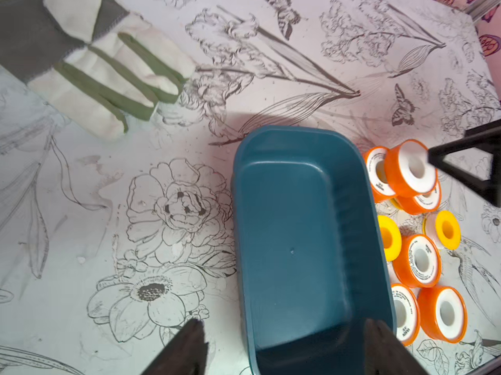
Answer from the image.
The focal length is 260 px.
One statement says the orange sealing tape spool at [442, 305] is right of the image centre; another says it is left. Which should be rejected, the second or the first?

The second.

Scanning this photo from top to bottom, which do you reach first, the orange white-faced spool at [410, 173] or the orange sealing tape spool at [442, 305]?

The orange white-faced spool.

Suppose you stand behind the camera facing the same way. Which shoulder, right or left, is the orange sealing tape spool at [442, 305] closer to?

Right.

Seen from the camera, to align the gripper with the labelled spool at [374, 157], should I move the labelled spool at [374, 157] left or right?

Left.

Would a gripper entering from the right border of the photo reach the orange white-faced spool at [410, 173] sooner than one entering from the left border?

Yes.

